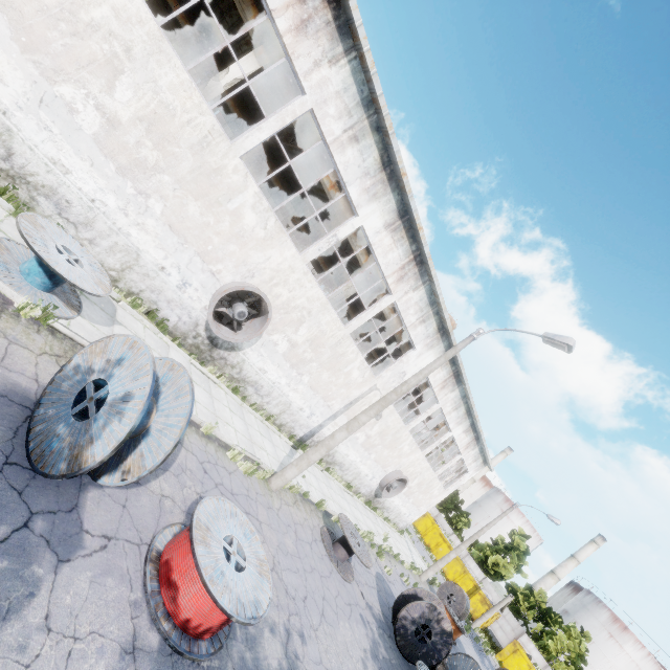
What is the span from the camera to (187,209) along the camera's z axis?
9961 millimetres

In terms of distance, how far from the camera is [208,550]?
516 centimetres

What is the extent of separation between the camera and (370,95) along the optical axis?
411 inches

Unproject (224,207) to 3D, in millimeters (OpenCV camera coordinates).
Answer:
(-3413, -3930, 10352)

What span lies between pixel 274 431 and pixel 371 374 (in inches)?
218

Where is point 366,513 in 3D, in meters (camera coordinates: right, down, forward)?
(2.12, 11.86, 22.27)

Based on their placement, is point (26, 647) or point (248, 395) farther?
point (248, 395)

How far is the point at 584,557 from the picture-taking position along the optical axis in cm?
6119

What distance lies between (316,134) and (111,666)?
18.3m

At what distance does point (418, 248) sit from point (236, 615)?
43.3 ft

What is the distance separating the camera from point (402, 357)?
58.4 feet

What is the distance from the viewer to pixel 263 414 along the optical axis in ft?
48.4

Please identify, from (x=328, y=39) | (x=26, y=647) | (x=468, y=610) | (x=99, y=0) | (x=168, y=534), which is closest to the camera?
(x=26, y=647)

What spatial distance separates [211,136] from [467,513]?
6438cm

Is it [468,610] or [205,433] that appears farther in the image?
[468,610]

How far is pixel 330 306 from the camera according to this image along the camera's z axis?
13930mm

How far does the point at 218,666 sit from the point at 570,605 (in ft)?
271

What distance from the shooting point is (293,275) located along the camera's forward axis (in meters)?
12.5

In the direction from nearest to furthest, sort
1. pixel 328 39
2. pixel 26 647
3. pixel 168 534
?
pixel 26 647, pixel 168 534, pixel 328 39

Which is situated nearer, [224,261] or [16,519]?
[16,519]

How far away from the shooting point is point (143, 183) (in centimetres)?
920

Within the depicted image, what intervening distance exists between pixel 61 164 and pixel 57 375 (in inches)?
248

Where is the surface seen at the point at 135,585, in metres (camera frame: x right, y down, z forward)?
(-2.83, 3.56, 4.76)
